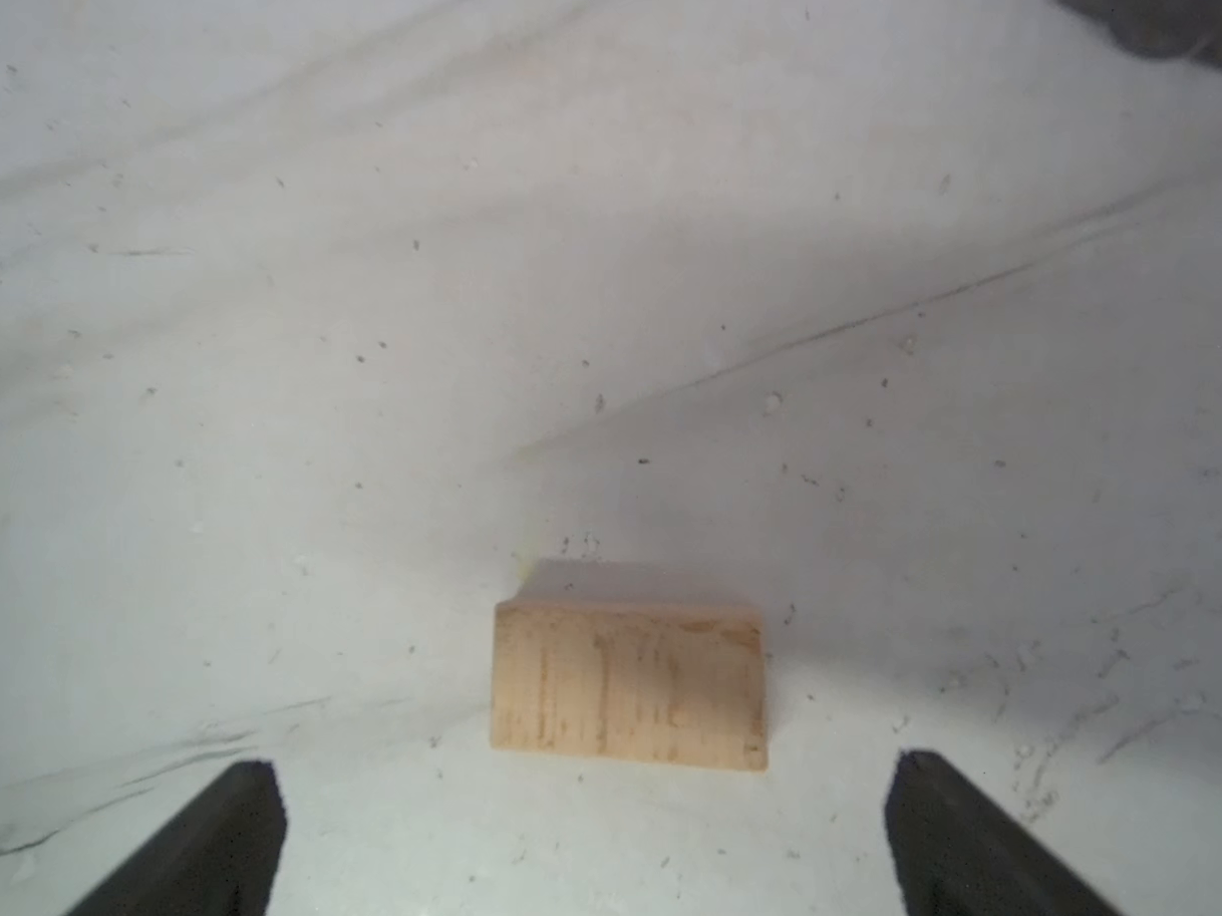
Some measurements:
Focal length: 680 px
What's the end-to-end length of the rectangular block (m)? Don't guess: give 'unknown' if it isn't shown. 0.059 metres.
